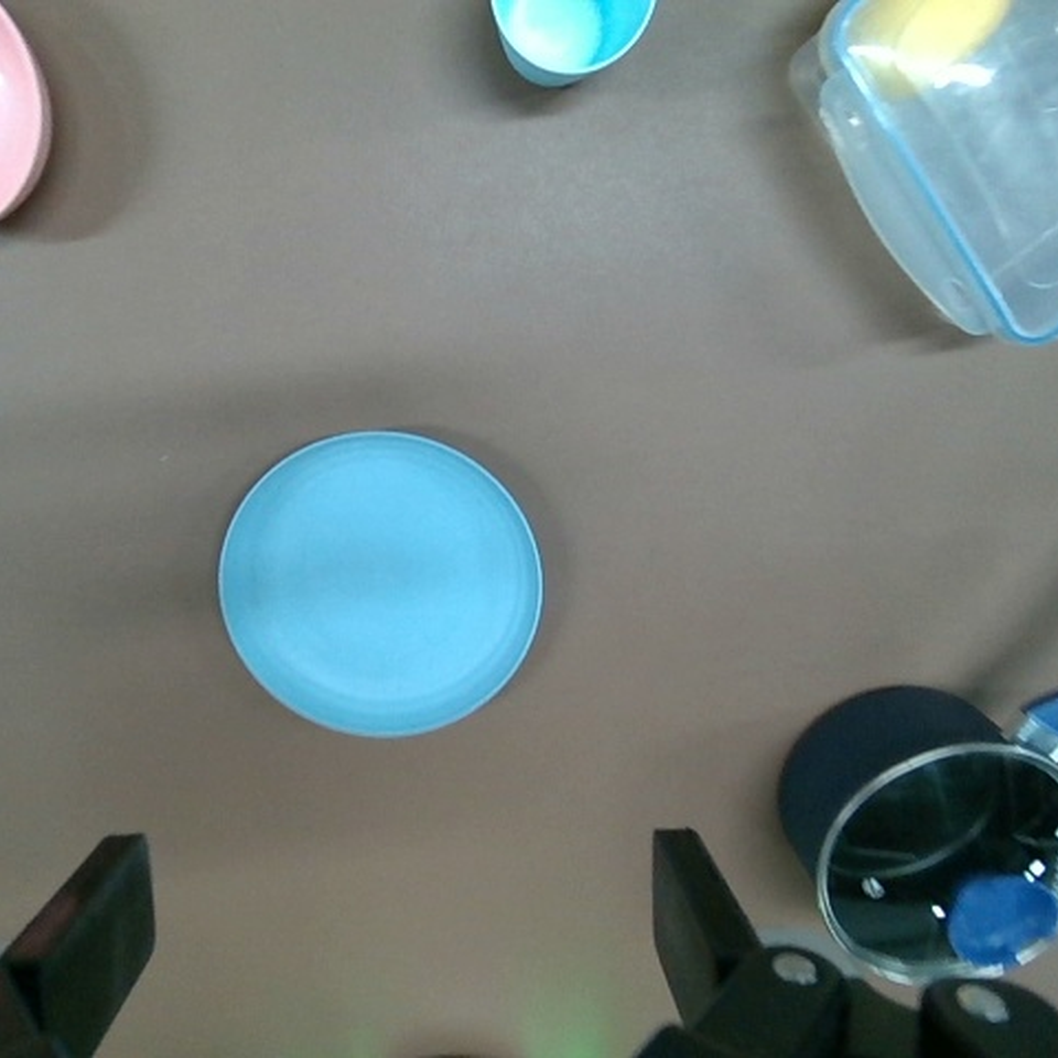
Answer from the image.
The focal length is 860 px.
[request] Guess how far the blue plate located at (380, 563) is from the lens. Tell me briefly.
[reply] The blue plate located at (380, 563) is at a depth of 544 mm.
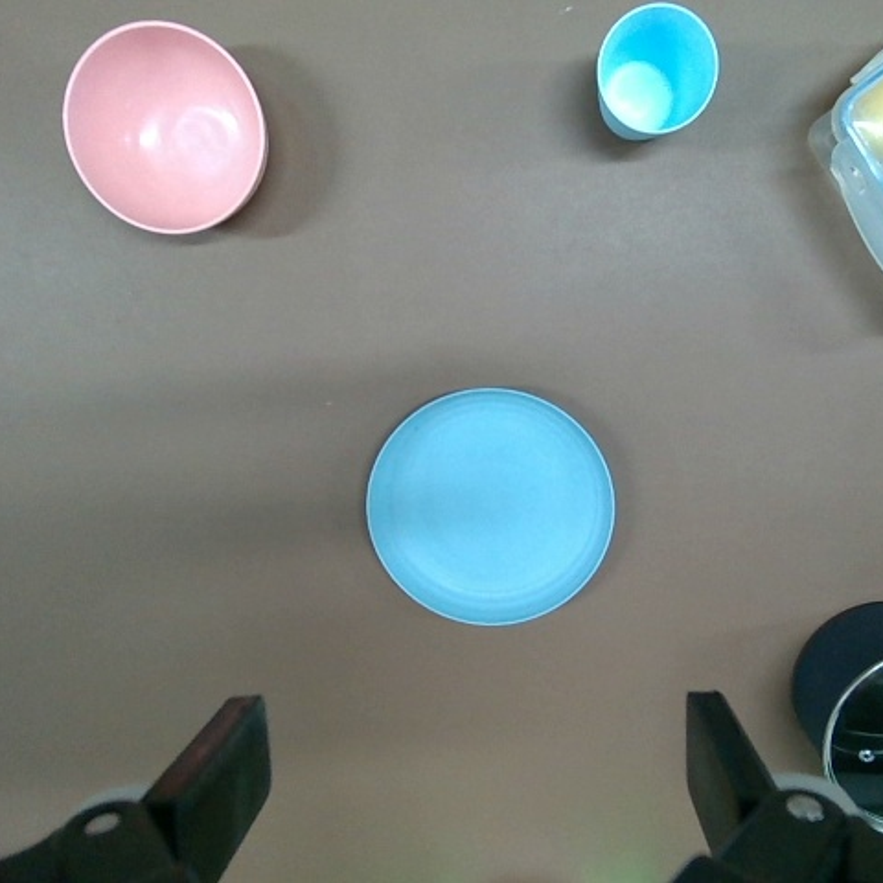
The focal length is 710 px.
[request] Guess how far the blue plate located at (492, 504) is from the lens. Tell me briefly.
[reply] The blue plate located at (492, 504) is at a depth of 595 mm.
